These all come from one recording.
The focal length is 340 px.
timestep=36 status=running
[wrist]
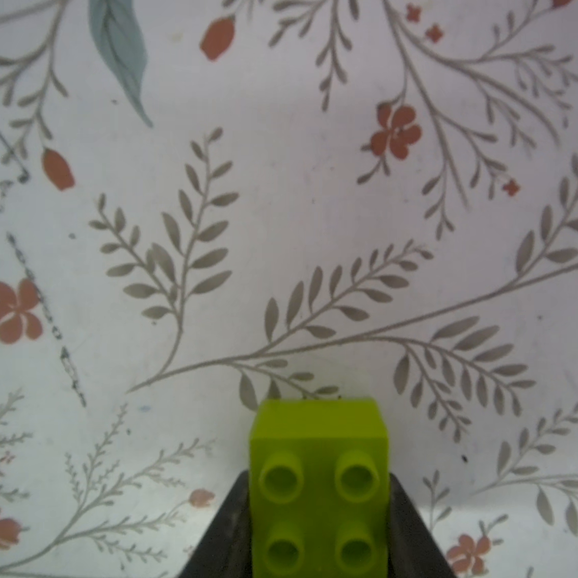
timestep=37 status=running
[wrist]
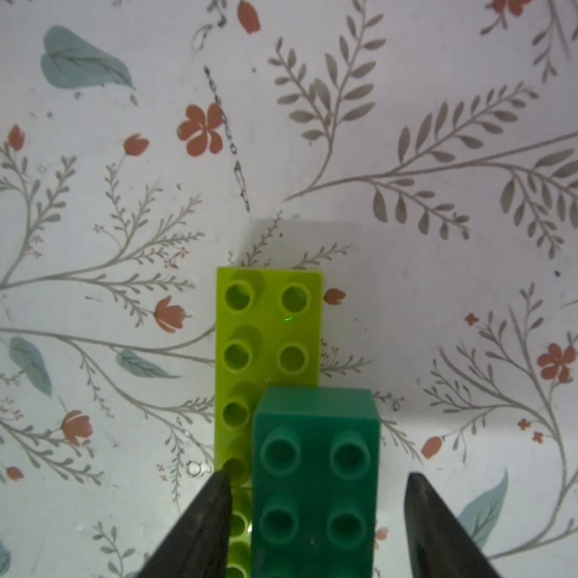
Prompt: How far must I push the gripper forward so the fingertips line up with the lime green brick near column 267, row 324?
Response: Along the gripper's pointing direction, the lime green brick near column 267, row 324 lies ahead of the fingertips by 2.4 cm.

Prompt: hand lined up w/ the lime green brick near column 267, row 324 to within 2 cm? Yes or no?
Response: no

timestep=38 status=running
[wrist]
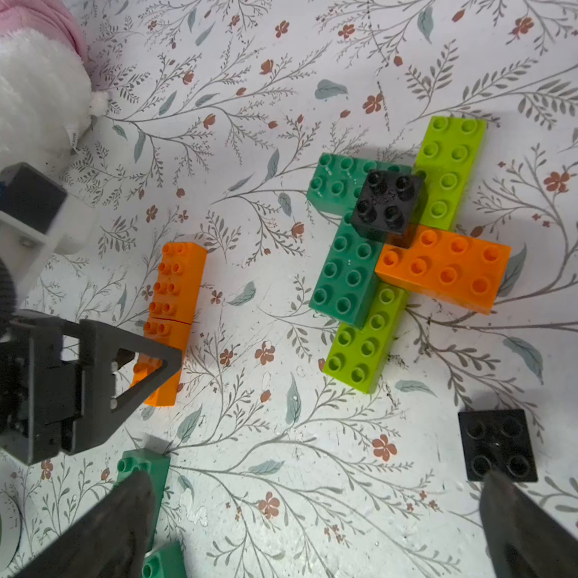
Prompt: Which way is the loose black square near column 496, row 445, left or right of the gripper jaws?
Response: In this image, the loose black square near column 496, row 445 sits on the gripper's right.

